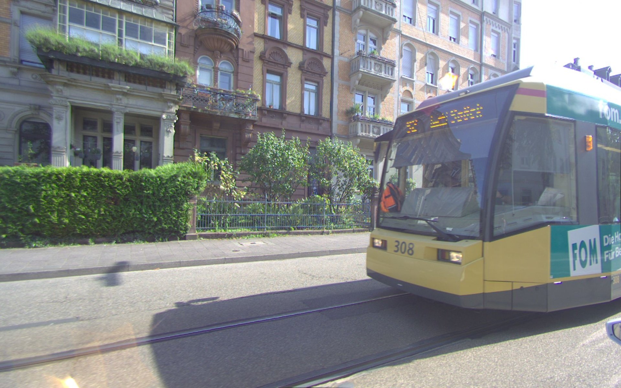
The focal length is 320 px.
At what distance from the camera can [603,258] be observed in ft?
14.2

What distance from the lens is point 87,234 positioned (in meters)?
8.49

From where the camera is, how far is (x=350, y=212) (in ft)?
48.0

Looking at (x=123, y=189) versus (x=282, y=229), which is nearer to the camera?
(x=123, y=189)

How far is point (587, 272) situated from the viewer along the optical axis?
4208mm

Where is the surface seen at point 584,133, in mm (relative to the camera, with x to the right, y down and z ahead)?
(3523, -779, 4124)

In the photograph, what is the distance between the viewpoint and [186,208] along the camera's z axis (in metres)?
9.59

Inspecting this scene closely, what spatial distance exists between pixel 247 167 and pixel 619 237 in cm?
1226

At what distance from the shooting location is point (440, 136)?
5244 millimetres

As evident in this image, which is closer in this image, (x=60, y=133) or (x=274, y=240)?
(x=274, y=240)

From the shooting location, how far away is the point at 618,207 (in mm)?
4786

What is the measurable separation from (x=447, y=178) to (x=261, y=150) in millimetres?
8342

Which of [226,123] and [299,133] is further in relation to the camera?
[299,133]

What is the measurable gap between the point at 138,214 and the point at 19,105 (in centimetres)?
816

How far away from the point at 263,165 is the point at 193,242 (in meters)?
4.89

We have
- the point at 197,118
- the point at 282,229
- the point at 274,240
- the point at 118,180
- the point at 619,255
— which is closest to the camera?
the point at 619,255

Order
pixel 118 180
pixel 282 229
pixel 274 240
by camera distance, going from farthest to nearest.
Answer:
1. pixel 282 229
2. pixel 274 240
3. pixel 118 180

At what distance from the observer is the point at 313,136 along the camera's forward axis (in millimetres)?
18843

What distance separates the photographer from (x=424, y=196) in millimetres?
5306

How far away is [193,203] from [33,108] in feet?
27.8

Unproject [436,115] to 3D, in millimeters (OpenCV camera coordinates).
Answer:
(2049, -1289, 5270)

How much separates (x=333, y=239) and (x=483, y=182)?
5.89 metres

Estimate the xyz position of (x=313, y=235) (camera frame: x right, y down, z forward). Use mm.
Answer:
(21, 1361, 11451)
